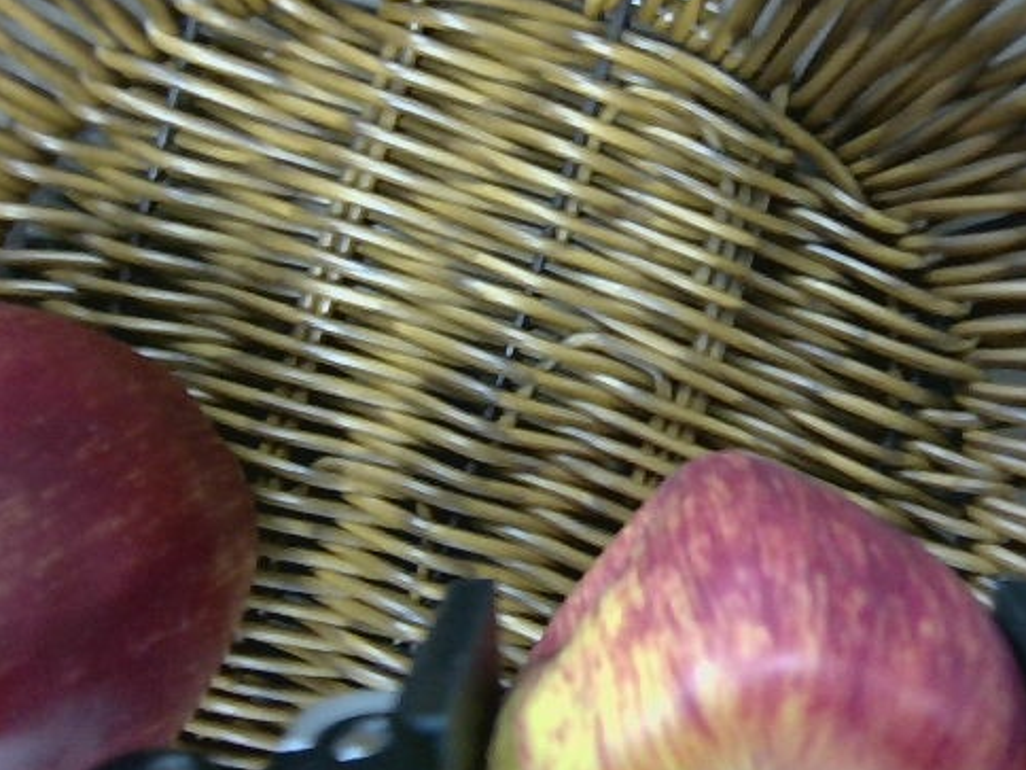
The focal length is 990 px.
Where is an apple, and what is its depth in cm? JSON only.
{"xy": [759, 650], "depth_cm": 11.2}
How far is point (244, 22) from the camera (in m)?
0.166
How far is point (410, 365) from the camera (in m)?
0.177
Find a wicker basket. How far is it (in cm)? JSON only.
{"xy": [528, 151], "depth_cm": 17.3}
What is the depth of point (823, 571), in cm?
11.9
